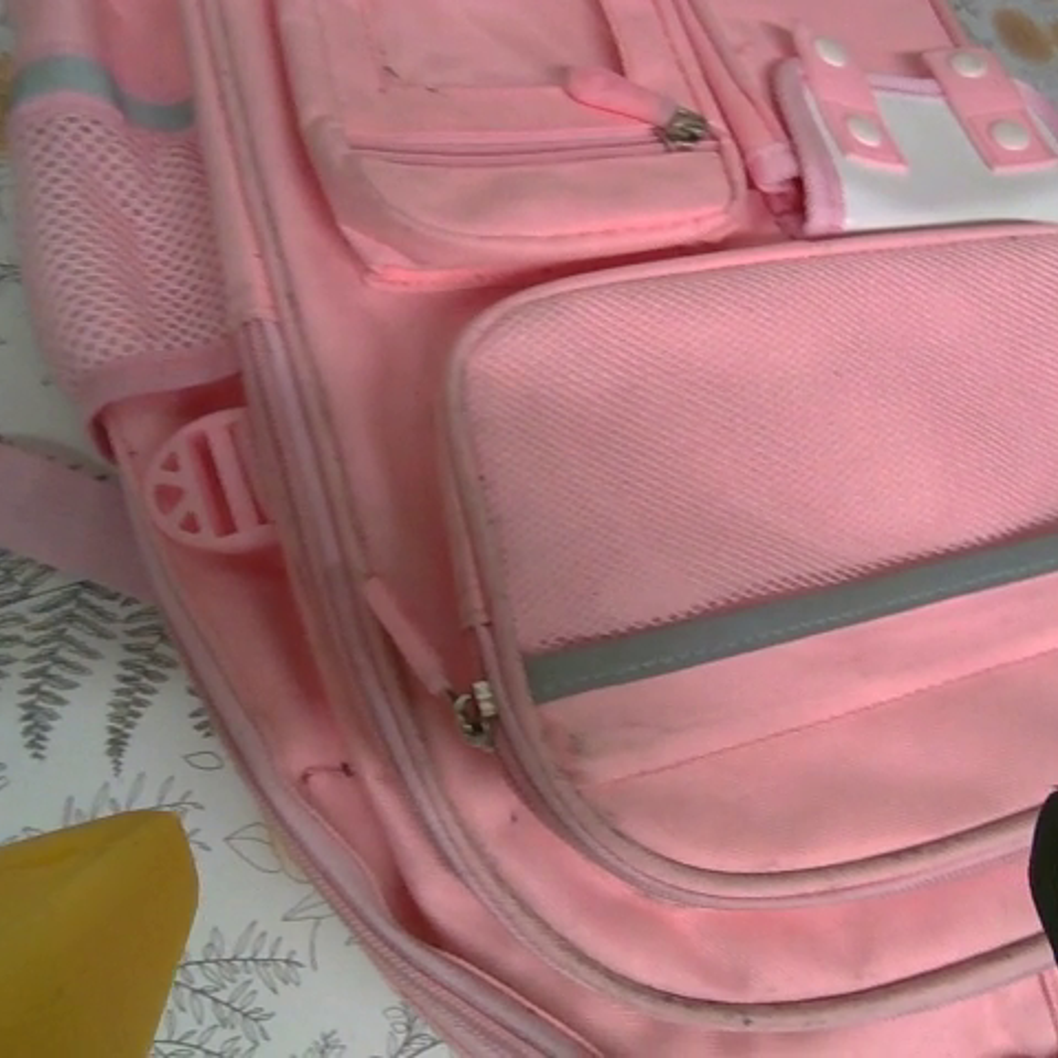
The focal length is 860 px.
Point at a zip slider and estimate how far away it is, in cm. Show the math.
Pixel: (602, 89)
Opposite edges: (569, 74), (701, 140)
Apparent size = √((701 - 569)² + (140 - 74)²) = 148 px
Real size ≈ 4.1 cm
Depth = focal length · real size / apparent size = 860 · 4.1 / 148 = 23.8 cm
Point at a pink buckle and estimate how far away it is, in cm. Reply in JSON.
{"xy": [979, 89], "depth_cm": 28.7}
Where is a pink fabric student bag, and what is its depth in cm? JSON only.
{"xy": [662, 567], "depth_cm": 18.7}
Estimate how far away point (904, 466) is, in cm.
21.3
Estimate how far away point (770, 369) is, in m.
0.209
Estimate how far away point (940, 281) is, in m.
0.231
